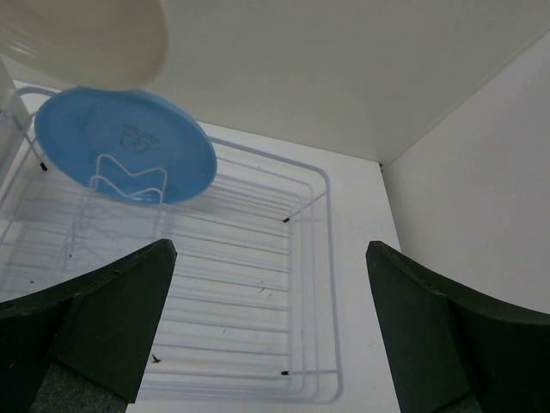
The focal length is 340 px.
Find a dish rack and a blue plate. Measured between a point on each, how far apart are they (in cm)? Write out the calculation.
Dish rack: pixel (247, 331), depth ~ 46.0 cm
Blue plate: pixel (134, 126), depth ~ 36.6 cm
Difference across the image ~ 28.2 cm
Depth difference = 46.0 - 36.6 = 9.4 cm
Distance = sqrt(difference across the image**2 + depth difference**2) = sqrt(28.2**2 + 9.4**2) = 29.7 cm
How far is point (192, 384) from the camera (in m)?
0.403
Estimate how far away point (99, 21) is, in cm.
24.0
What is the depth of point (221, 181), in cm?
55.5
